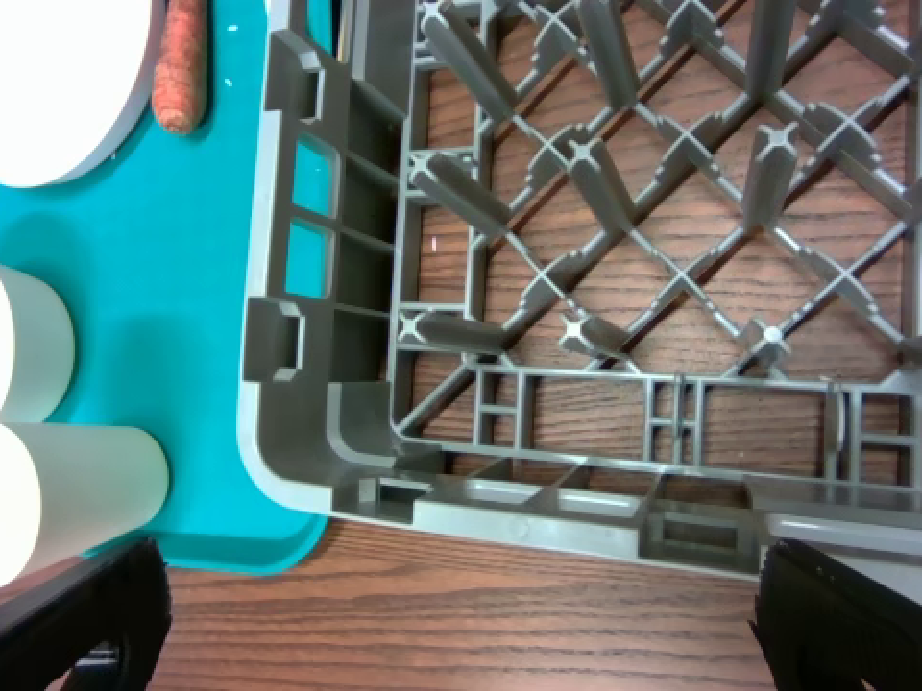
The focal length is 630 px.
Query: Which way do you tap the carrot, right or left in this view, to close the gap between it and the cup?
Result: left
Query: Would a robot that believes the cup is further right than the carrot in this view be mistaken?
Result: yes
